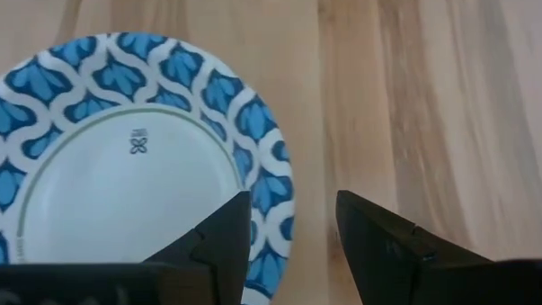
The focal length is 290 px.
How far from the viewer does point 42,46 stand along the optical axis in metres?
0.205

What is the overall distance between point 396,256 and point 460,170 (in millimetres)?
143

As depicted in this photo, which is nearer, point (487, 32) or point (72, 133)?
point (72, 133)

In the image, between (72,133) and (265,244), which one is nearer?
(265,244)

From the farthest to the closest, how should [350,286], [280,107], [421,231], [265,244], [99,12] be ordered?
1. [99,12]
2. [280,107]
3. [350,286]
4. [265,244]
5. [421,231]

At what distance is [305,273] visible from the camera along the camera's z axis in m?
0.166

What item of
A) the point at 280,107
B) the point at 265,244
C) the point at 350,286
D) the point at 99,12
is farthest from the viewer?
the point at 99,12

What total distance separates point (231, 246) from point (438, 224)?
0.147 meters

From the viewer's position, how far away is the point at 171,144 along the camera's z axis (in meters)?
0.185

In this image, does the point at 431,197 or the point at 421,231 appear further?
the point at 431,197

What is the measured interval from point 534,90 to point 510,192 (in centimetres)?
7.3

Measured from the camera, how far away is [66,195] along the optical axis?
0.177 metres

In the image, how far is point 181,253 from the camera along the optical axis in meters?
0.062

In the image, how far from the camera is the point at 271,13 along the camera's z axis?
0.210 metres

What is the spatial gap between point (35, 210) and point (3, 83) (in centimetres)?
7.3

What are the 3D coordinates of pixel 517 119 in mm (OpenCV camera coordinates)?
(158, -21, 188)

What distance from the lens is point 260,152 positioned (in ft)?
0.468

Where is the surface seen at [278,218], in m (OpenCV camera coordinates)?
(0.003, 0.030, 0.134)

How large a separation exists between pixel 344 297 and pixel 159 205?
0.119 m

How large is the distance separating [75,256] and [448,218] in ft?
0.722

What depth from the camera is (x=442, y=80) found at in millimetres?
195

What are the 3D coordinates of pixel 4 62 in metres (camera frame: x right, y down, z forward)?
(-0.190, -0.064, 0.202)

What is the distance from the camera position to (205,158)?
0.182 m
